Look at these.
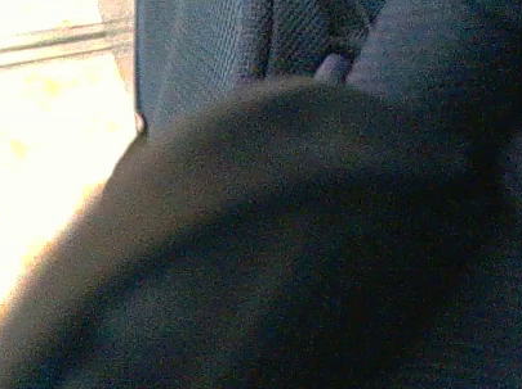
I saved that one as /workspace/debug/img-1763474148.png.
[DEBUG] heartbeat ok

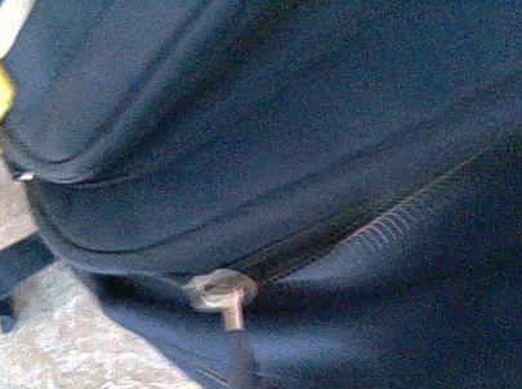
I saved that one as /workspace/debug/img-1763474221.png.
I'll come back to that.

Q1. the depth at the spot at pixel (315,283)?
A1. roughly 148 mm

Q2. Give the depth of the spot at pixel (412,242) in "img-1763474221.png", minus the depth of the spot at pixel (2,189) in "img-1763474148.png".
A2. -504 mm

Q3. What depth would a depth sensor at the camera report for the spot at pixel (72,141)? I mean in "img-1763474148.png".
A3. roughly 679 mm

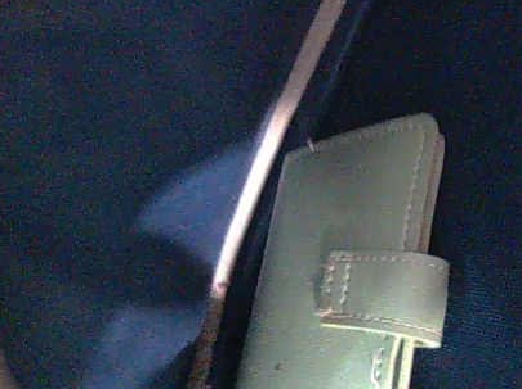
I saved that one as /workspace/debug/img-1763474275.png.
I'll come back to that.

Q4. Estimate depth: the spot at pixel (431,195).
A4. roughly 135 mm

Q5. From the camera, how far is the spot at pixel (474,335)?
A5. roughly 122 mm

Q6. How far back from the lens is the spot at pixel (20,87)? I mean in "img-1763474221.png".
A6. roughly 150 mm

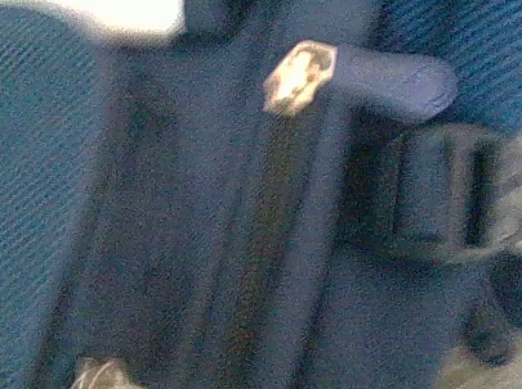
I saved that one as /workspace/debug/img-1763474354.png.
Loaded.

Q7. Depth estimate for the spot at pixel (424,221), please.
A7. roughly 106 mm

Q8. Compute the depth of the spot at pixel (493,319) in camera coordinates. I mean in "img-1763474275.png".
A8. roughly 119 mm

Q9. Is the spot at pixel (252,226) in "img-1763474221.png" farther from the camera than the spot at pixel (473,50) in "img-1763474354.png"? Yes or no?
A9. yes

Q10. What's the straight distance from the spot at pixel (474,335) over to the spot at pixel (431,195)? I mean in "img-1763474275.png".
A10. roughly 38 mm

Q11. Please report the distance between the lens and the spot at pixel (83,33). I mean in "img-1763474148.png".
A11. roughly 688 mm

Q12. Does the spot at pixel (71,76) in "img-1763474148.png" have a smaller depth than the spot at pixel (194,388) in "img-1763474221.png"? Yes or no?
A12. no

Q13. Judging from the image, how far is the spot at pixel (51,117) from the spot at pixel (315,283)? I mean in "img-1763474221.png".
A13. roughly 90 mm

